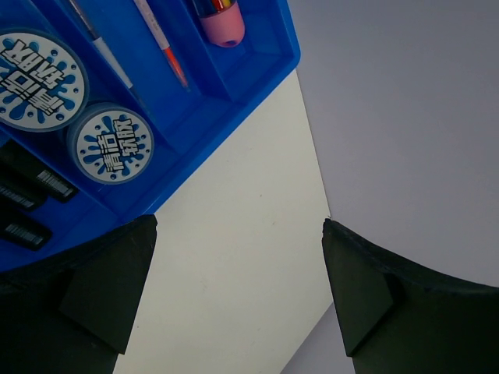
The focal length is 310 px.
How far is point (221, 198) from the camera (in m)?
0.454
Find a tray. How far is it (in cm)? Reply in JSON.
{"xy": [226, 117], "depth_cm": 31.3}
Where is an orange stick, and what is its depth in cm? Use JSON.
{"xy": [170, 58], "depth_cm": 31.3}
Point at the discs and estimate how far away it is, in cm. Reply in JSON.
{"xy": [115, 144], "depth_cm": 24.2}
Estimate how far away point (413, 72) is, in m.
0.342
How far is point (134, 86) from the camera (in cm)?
30.5
